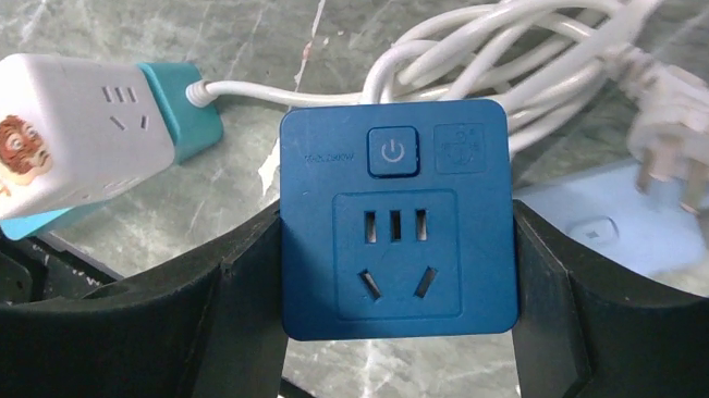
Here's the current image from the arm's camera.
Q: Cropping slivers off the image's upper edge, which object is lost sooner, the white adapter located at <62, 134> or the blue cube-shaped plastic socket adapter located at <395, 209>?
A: the white adapter
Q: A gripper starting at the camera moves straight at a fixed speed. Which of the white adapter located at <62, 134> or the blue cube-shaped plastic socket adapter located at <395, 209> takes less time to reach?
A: the blue cube-shaped plastic socket adapter
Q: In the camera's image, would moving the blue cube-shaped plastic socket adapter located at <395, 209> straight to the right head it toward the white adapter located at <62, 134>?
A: no
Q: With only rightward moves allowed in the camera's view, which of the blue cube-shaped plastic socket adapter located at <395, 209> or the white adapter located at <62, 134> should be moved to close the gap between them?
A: the white adapter
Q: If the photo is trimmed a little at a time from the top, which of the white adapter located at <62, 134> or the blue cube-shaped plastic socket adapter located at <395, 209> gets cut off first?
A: the white adapter
